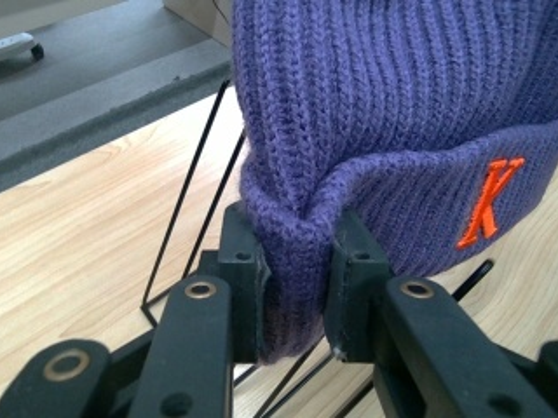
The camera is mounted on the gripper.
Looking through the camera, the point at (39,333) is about 28.3 centimetres away.
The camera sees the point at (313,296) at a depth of 9.0 centimetres.
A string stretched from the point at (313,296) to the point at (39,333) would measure 28.7 centimetres.
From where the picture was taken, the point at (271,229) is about 8.2 centimetres away.
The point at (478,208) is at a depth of 12.0 centimetres.
